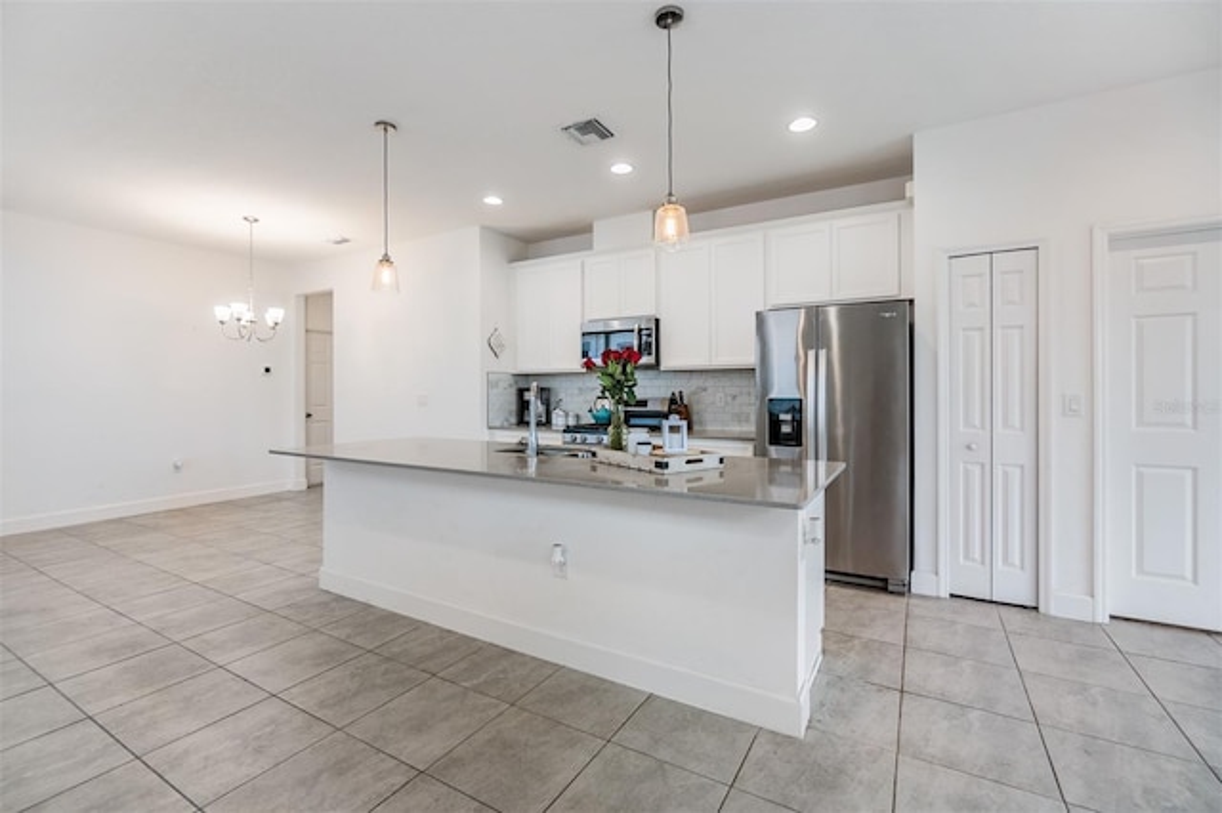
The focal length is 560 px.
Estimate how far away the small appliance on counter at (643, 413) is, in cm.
484.8
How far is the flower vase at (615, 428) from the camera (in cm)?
264.3
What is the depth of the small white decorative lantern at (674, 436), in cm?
249.6
